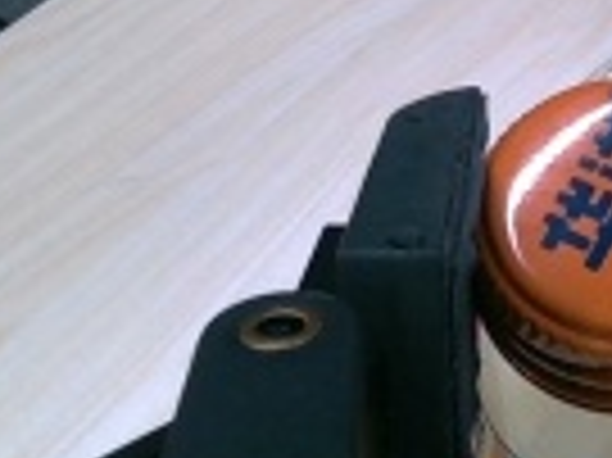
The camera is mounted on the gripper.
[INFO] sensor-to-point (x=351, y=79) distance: 383 millimeters.
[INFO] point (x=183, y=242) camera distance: 365 millimeters.
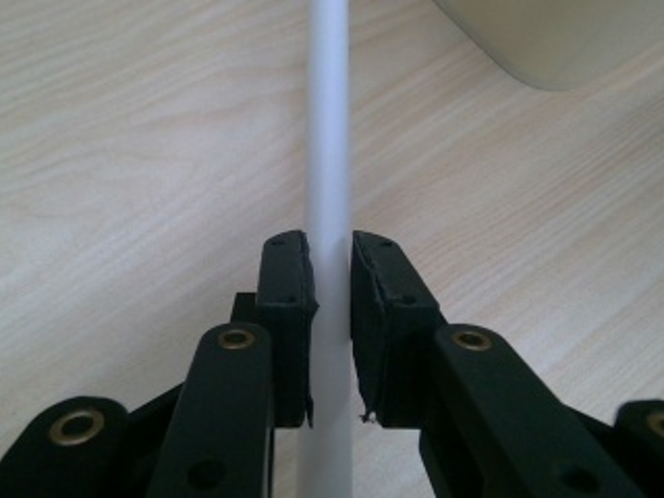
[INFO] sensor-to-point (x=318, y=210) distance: 108 millimeters.
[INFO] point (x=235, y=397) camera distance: 60 millimeters.
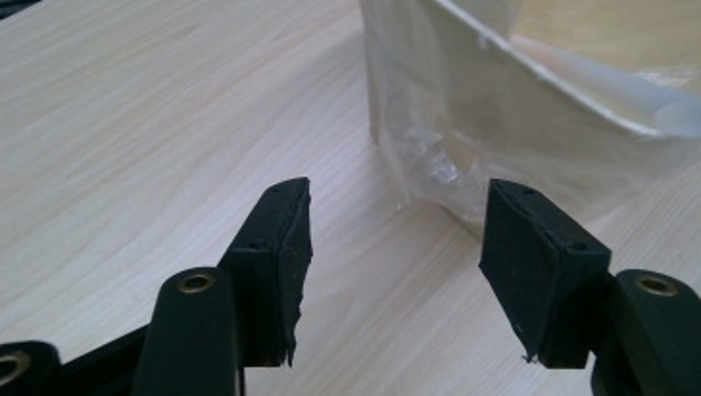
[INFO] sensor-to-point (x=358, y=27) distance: 333 millimeters.
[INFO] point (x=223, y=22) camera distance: 341 millimeters.
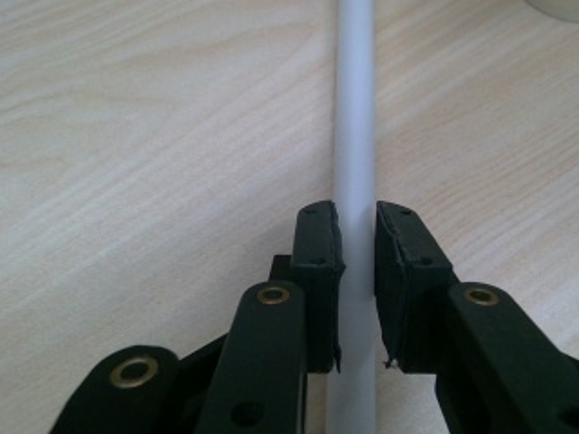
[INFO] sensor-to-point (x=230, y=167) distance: 125 millimeters.
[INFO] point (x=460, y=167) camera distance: 123 millimeters.
